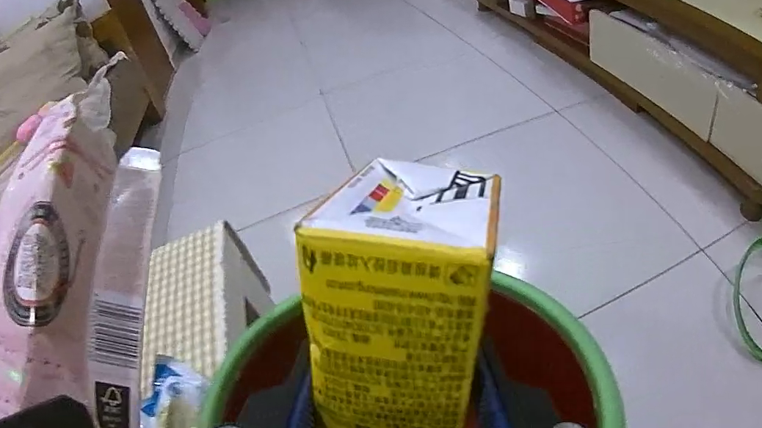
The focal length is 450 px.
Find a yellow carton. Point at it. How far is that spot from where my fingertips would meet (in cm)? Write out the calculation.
Where the fingertips would meet: at (401, 361), depth ≈ 12.9 cm
Yellow carton: at (398, 251), depth ≈ 7.8 cm
Ahead = object depth − fingertip depth = 7.8 − 12.9 = -5.1 cm
Right of the fingertips ≈ -0.1 cm
Down from the fingertips ≈ -3.4 cm
Straight-line distance = √(ahead² + right² + down²) = √((-5.1)² + (-0.1)² + (-3.4)²) = 6.1 cm
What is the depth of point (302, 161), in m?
1.293
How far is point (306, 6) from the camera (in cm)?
252.2
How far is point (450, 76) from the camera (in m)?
1.448
